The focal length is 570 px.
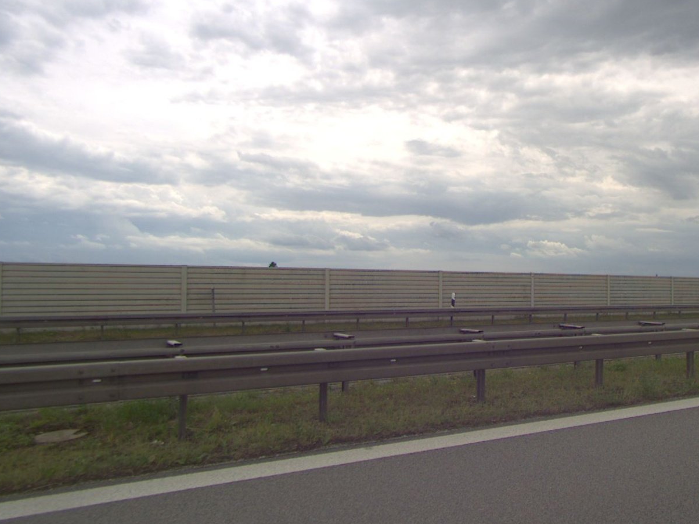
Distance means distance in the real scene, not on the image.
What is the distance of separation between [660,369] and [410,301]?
14823mm

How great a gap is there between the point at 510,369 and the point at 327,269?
46.0 feet

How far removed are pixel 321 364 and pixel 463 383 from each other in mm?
2625

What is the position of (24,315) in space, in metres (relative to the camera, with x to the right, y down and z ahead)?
(-8.58, 1.39, 16.33)

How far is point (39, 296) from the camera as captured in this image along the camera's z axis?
18088 mm

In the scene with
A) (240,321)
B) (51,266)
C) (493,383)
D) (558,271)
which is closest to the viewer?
(493,383)

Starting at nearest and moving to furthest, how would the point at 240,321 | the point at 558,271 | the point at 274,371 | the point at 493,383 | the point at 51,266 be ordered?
the point at 274,371 < the point at 493,383 < the point at 51,266 < the point at 240,321 < the point at 558,271

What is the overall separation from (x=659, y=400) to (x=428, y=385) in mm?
2759

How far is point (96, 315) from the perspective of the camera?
55.8ft

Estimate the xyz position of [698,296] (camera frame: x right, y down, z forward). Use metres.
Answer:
(19.91, 1.86, 30.57)

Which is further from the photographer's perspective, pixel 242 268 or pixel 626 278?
pixel 626 278

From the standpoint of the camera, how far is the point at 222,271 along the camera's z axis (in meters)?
20.1

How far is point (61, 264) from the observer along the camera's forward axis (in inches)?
721

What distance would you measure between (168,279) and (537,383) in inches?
578

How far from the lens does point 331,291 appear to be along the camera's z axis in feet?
70.9

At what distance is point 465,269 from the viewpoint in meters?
24.0

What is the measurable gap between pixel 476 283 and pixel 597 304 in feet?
19.1

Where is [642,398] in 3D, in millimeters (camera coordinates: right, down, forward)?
(3430, 1541, 6327)

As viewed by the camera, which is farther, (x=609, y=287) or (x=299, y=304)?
(x=609, y=287)

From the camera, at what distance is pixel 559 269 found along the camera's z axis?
86.1 ft

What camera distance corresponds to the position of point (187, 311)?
58.9 ft

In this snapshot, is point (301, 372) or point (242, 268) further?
point (242, 268)

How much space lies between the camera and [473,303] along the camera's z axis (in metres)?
22.0
